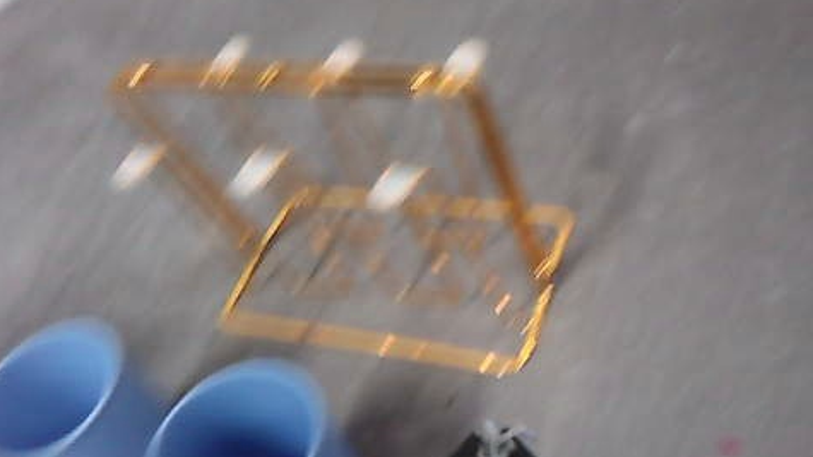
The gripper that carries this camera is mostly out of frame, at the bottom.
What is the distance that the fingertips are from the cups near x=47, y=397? Around 39.5 centimeters to the cups near x=47, y=397.
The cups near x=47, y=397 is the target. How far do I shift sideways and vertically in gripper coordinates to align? Move 25.3 centimeters left and 13.5 centimeters down.
